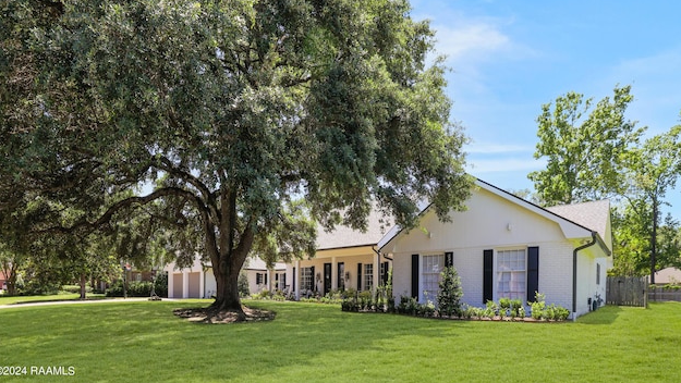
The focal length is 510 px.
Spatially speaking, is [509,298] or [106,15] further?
[509,298]

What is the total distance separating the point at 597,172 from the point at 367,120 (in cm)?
3613

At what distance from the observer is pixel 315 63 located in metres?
13.8

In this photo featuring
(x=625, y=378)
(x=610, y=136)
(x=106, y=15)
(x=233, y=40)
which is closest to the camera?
(x=625, y=378)

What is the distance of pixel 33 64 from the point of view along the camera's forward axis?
9.79m

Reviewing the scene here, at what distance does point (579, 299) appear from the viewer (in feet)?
55.7

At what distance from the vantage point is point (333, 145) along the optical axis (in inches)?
527

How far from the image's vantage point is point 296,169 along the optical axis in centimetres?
1377

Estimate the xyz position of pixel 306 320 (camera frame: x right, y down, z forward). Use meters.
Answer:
(-1.03, 3.94, 15.43)

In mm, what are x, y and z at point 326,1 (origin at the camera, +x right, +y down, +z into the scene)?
(-384, -5145, 13715)

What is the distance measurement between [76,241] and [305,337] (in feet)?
41.4

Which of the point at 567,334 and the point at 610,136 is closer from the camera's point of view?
the point at 567,334

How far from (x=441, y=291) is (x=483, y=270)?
2080mm

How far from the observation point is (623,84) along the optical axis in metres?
41.6

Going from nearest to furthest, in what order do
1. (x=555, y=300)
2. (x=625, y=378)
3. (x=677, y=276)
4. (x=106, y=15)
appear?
(x=625, y=378) → (x=106, y=15) → (x=555, y=300) → (x=677, y=276)

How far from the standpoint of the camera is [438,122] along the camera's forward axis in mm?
15659

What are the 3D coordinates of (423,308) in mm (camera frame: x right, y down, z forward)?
(2731, 3863, 16686)

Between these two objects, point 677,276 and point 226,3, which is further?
point 677,276

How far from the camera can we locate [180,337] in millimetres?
11739

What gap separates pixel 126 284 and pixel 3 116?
31.4 meters

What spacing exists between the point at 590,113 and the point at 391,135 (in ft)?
112

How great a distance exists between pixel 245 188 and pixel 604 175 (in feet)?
126

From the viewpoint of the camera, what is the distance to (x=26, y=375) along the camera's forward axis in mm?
7912
